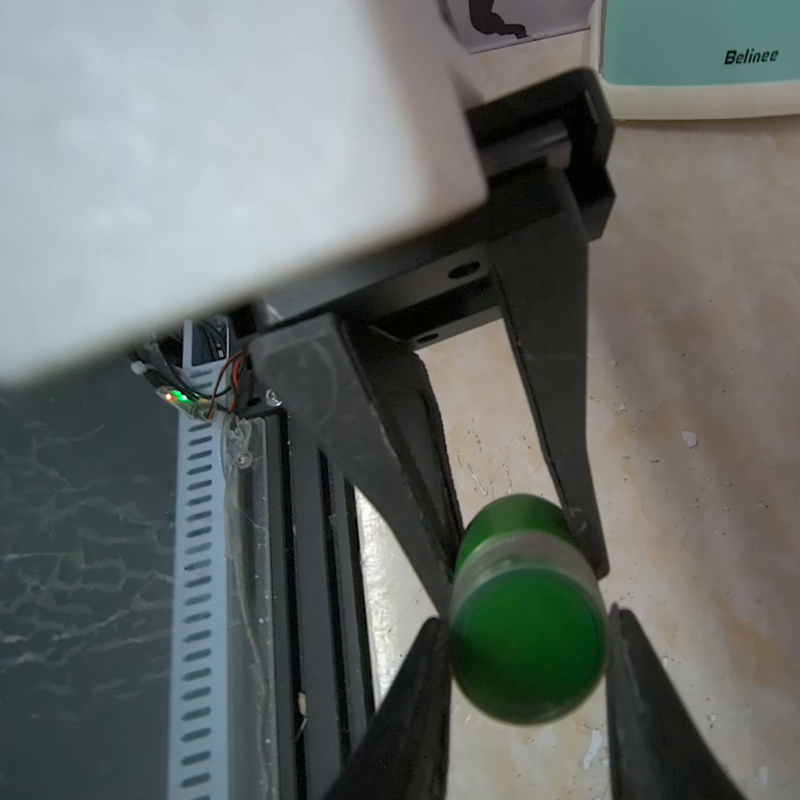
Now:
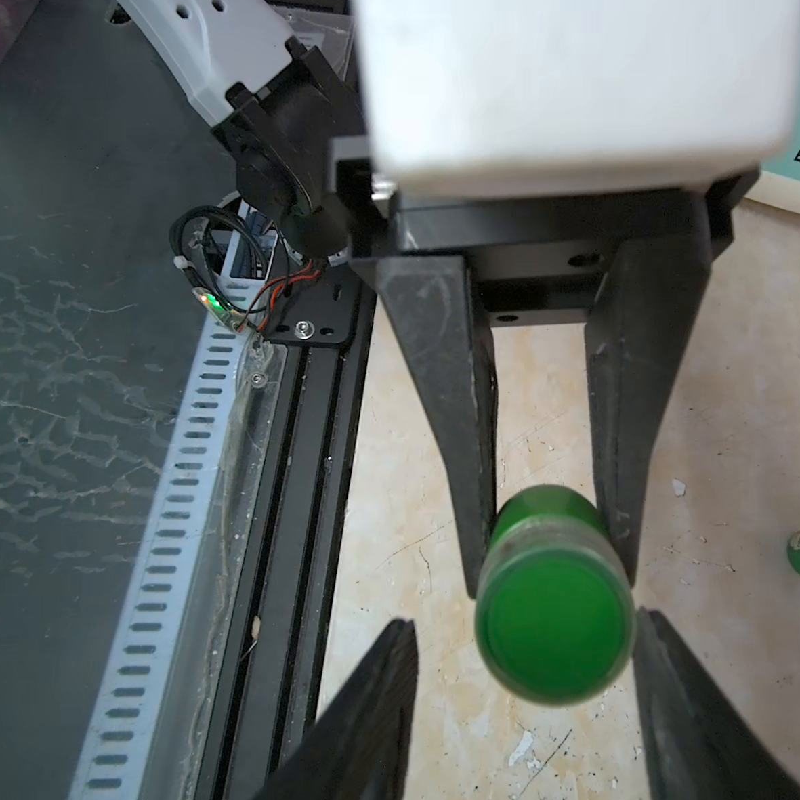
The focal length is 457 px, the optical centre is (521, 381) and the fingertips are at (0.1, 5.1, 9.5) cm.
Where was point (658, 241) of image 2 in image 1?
[524, 233]
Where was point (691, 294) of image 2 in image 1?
[572, 275]
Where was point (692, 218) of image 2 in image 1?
[555, 197]
